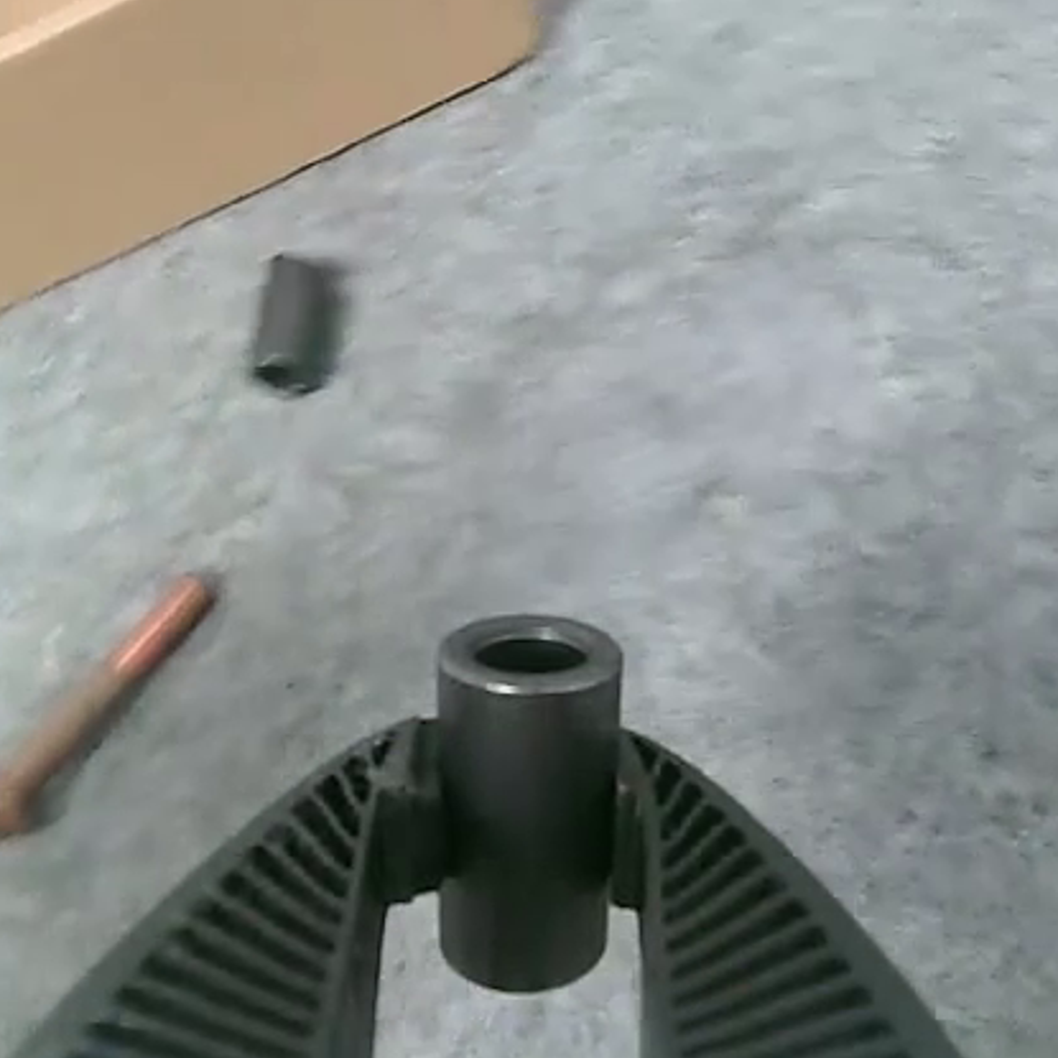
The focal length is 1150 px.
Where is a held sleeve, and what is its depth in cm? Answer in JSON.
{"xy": [526, 699], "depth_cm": 11.6}
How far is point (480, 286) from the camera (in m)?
0.30
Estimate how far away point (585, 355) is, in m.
0.28
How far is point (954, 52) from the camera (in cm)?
29.7
